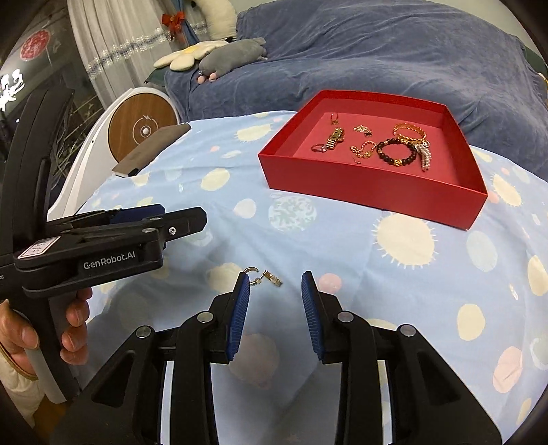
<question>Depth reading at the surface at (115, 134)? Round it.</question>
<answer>Approximately 77 centimetres</answer>
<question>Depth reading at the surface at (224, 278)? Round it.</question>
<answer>Approximately 19 centimetres</answer>
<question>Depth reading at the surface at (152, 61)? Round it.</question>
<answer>Approximately 101 centimetres</answer>
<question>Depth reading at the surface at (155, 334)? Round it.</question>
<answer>Approximately 6 centimetres</answer>
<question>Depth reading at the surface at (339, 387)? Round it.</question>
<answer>Approximately 11 centimetres</answer>
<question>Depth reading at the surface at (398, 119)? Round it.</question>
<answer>Approximately 30 centimetres</answer>
